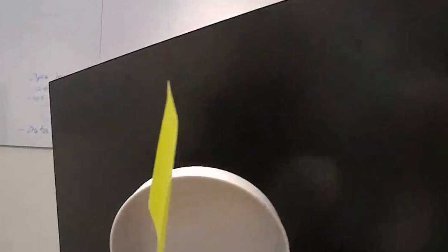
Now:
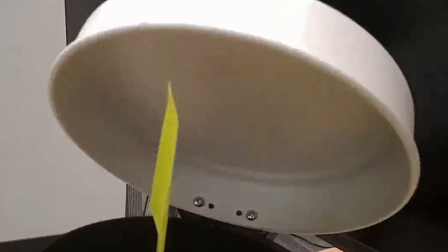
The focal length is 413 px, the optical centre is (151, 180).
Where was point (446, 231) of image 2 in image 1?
out of view
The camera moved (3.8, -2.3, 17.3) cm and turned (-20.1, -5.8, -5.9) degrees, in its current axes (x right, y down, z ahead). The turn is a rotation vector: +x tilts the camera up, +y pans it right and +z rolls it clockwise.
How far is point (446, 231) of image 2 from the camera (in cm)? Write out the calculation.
Same point in image 1: out of view, so can't triangulate
Depth by eye ≈ 22.5 cm
